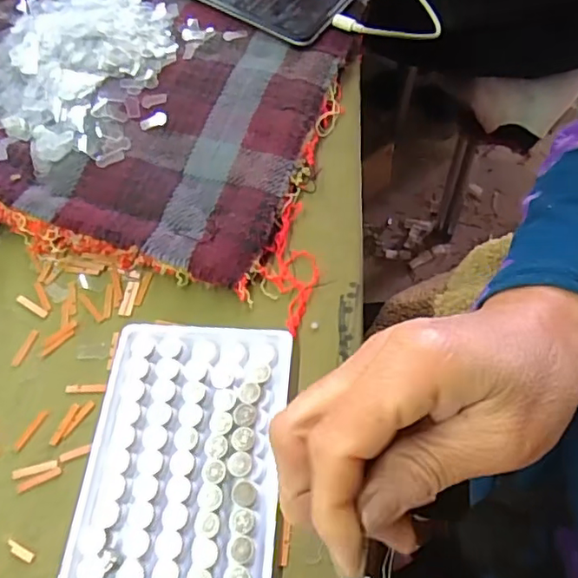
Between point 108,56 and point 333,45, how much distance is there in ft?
0.528

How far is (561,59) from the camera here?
0.737m

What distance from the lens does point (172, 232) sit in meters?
0.338

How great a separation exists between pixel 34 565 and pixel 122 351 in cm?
10.2

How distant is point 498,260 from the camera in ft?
1.393

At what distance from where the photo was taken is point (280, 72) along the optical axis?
0.390 m

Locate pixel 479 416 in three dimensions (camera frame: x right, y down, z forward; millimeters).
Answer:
(65, 43, 193)

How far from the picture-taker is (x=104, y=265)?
0.349m

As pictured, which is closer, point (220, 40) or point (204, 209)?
point (204, 209)

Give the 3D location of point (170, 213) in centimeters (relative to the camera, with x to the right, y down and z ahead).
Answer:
(-7.1, -4.6, 34.4)

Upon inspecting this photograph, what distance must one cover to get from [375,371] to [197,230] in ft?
0.591

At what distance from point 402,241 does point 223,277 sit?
3.061 feet

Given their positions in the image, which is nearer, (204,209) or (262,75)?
(204,209)

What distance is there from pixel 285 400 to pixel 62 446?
11.5 cm

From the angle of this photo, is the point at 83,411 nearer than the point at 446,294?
Yes

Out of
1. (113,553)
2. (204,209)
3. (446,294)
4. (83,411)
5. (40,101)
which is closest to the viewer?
(113,553)

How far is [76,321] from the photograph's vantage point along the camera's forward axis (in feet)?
1.097

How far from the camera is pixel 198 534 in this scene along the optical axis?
0.887 feet

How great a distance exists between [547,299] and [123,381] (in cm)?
21.1

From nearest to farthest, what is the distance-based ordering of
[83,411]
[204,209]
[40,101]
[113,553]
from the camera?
[113,553]
[83,411]
[204,209]
[40,101]

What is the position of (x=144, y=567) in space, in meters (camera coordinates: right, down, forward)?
(-0.064, 0.123, 0.270)

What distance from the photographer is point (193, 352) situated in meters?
0.316

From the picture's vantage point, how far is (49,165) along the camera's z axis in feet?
1.198
